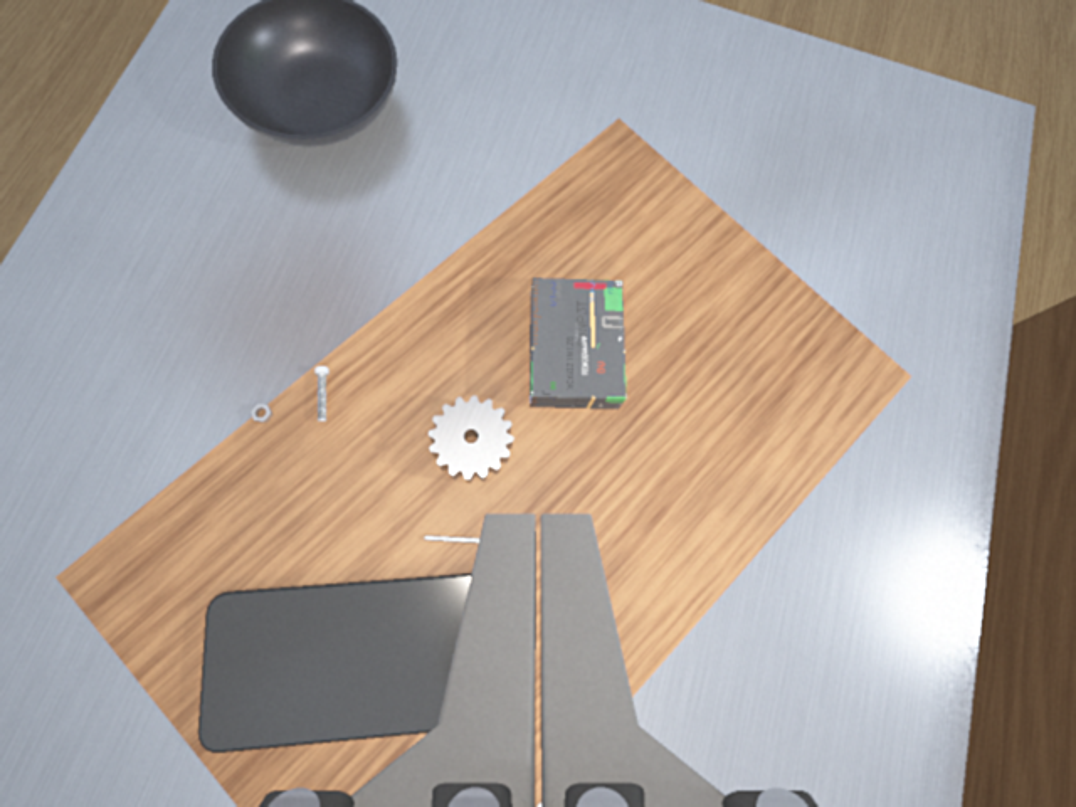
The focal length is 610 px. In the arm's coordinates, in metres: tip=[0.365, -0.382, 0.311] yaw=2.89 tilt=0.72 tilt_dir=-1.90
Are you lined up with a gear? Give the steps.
Gear: pixel (471, 426)
Spot straight below the gripper: (506, 568)
Offset right in the picture ≈ -0.022 m
Offset up in the picture ≈ 0.077 m
Picture right, in the arm's axes = (cos(yaw), sin(yaw)) = (cos(2.89), sin(2.89)) = (-0.969, 0.249)
Picture up, in the arm's axes = (-sin(yaw), cos(yaw)) = (-0.249, -0.969)
Move = offset right · picture right + offset up · picture up = -0.022 · (-0.969, 0.249) + 0.077 · (-0.249, -0.969) = (0.002, -0.080) m
Target = tip + move = (0.365, -0.382) + (0.002, -0.080) = (0.367, -0.462) m
Distance to move = √(0.002² + (-0.080)²) = 0.080 m
Lined up (within 0.02 m)? 0.080 ≥ 0.02, so no
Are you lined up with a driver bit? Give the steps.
Driver bit: pixel (451, 538)
Spot straight below the gripper: (506, 568)
Offset right in the picture ≈ -0.032 m
Offset up in the picture ≈ 0.016 m
Picture right, in the arm's axes = (cos(yaw), sin(yaw)) = (cos(2.89), sin(2.89)) = (-0.969, 0.249)
Picture up, in the arm's axes = (-sin(yaw), cos(yaw)) = (-0.249, -0.969)
Move = offset right · picture right + offset up · picture up = -0.032 · (-0.969, 0.249) + 0.016 · (-0.249, -0.969) = (0.027, -0.023) m
Target = tip + move = (0.365, -0.382) + (0.027, -0.023) = (0.392, -0.405) m
Distance to move = √(0.027² + (-0.023)²) = 0.035 m
Lined up (within 0.02 m)? 0.035 ≥ 0.02, so no
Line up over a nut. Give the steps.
Nut: pixel (258, 409)
Spot straight below the gripper: (506, 568)
Offset right in the picture ≈ -0.146 m
Offset up in the picture ≈ 0.090 m
Picture right, in the arm's axes = (cos(yaw), sin(yaw)) = (cos(2.89), sin(2.89)) = (-0.969, 0.249)
Picture up, in the arm's axes = (-sin(yaw), cos(yaw)) = (-0.249, -0.969)
Move = offset right · picture right + offset up · picture up = -0.146 · (-0.969, 0.249) + 0.090 · (-0.249, -0.969) = (0.119, -0.124) m
Target = tip + move = (0.365, -0.382) + (0.119, -0.124) = (0.484, -0.506) m
Distance to move = √(0.119² + (-0.124)²) = 0.172 m
Lined up before the move (within 0.02 m)? 0.172 ≥ 0.02, so no
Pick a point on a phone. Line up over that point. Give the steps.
Phone: pixel (327, 661)
Spot straight below the gripper: (506, 568)
Offset right in the picture ≈ -0.093 m
Offset up in the picture ≈ -0.047 m
Picture right, in the arm's axes = (cos(yaw), sin(yaw)) = (cos(2.89), sin(2.89)) = (-0.969, 0.249)
Picture up, in the arm's axes = (-sin(yaw), cos(yaw)) = (-0.249, -0.969)
Move = offset right · picture right + offset up · picture up = -0.093 · (-0.969, 0.249) + (-0.047) · (-0.249, -0.969) = (0.102, 0.022) m
Target = tip + move = (0.365, -0.382) + (0.102, 0.022) = (0.467, -0.360) m
Distance to move = √(0.102² + 0.022²) = 0.104 m
Lined up before the move (within 0.02 m)? 0.104 ≥ 0.02, so no
